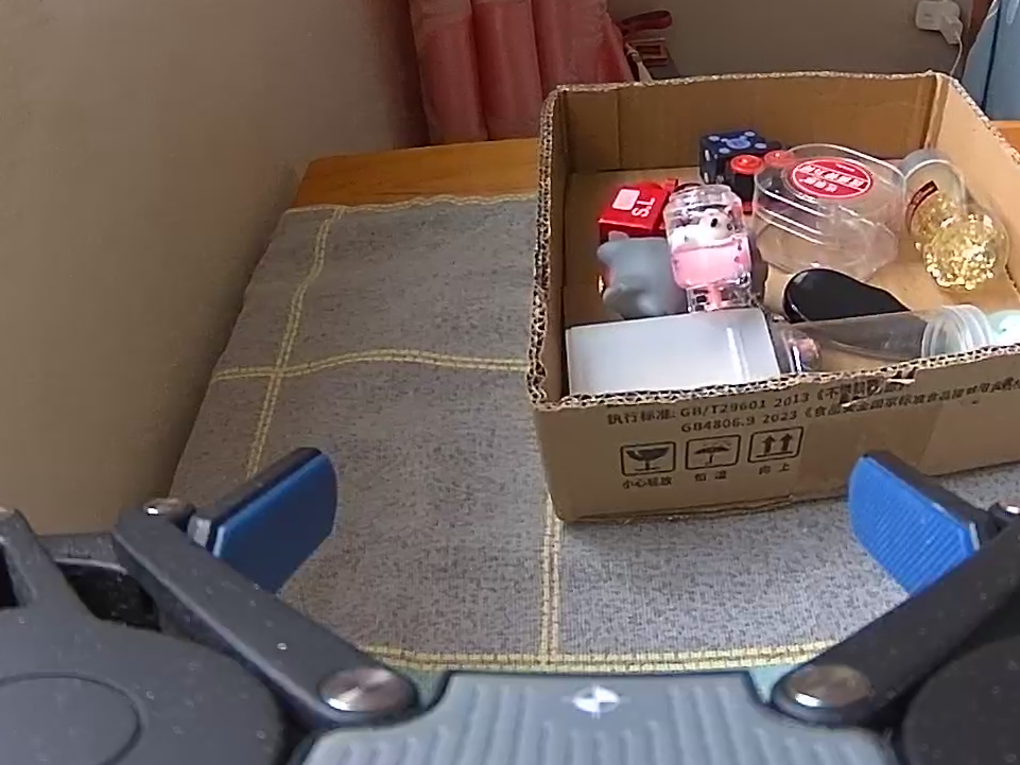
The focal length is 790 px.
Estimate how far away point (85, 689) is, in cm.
5.1
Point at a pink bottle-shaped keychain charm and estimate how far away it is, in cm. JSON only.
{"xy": [707, 233], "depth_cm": 32.5}
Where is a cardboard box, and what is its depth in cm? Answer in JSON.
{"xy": [777, 439], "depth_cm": 28.6}
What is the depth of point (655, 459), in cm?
28.8
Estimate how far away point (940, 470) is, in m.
0.310
